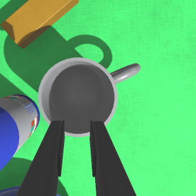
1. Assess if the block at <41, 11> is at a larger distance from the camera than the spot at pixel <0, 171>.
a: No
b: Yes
a
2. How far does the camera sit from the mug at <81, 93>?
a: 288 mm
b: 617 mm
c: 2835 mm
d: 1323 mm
a
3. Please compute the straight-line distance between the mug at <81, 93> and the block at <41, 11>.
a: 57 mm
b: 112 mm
b
